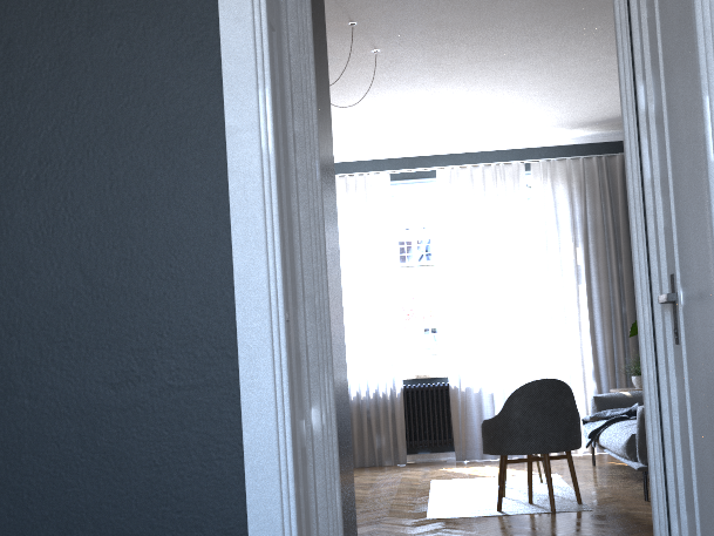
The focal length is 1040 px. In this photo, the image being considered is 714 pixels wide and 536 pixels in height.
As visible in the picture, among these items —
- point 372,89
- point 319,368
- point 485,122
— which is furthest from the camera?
point 485,122

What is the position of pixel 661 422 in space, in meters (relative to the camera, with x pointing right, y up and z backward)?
(0.93, -0.47, -3.15)

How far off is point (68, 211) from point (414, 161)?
7.85 m

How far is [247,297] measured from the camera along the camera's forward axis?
7.67 ft

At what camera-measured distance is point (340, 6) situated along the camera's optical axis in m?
5.97

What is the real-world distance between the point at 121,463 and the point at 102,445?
6 centimetres

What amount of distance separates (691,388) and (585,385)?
22.3ft

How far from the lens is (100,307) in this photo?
2.40 m

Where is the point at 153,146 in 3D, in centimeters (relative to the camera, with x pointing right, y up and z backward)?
(-47, 28, -242)

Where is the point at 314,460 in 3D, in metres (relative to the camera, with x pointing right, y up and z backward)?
(-0.13, -0.60, -3.22)

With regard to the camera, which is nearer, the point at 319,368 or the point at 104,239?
the point at 104,239

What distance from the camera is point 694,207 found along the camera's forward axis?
2.78 meters

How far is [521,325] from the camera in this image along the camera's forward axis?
971 centimetres

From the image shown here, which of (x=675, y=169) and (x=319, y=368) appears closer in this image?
(x=675, y=169)

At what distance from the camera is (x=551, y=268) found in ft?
31.8

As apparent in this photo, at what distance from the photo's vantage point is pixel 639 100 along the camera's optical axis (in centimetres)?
324

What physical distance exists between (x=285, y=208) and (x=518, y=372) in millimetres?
6844

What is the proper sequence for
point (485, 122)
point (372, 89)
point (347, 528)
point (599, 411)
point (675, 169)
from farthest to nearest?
point (485, 122)
point (599, 411)
point (372, 89)
point (347, 528)
point (675, 169)

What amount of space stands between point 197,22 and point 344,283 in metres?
7.46

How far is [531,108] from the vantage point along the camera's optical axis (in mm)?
8678

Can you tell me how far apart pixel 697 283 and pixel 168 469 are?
1.49 m

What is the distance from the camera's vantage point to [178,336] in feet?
7.79

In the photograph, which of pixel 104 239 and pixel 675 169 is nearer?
pixel 104 239
